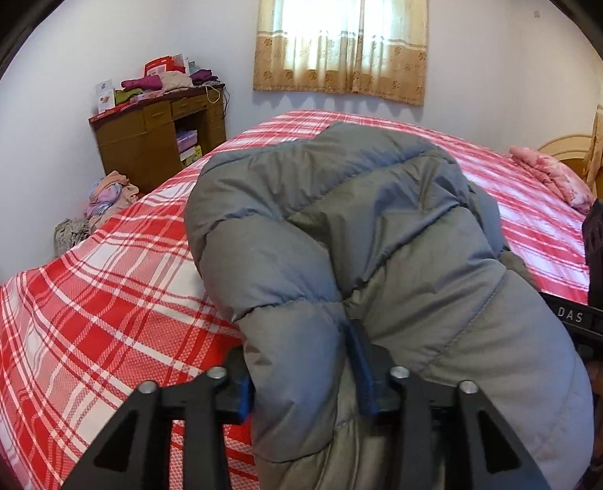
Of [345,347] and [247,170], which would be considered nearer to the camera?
[345,347]

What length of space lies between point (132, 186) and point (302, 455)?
181.5 cm

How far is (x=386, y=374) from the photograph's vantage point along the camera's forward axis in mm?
70

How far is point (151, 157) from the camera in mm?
1291

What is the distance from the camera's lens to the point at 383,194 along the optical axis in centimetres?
12.8

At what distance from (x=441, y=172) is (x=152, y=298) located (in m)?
0.254

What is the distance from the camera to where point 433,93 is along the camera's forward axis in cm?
161.5

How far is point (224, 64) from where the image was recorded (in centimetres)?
176.9

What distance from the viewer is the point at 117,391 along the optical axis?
113mm

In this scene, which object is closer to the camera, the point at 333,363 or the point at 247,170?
the point at 333,363

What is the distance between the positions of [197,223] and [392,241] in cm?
10.3

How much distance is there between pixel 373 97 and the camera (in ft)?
5.923

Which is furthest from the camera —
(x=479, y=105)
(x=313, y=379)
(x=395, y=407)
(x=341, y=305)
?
(x=479, y=105)

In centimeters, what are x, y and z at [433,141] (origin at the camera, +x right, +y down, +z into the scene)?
(51.6, -42.3, 78.9)

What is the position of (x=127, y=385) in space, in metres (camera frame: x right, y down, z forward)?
(-0.130, 0.100, 0.119)

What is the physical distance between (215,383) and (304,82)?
7.437 feet

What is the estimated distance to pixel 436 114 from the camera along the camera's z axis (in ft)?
5.675

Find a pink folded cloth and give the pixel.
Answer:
(553,178)

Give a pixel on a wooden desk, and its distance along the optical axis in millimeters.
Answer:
(159, 131), 1279 millimeters
